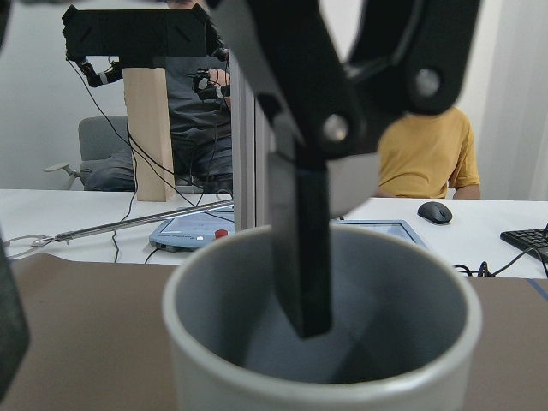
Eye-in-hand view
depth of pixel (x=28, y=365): 0.412 meters
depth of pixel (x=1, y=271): 0.088 meters
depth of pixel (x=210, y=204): 1.036 meters
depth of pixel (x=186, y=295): 0.117 meters
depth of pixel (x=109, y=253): 0.885 meters
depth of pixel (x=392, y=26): 0.082 meters
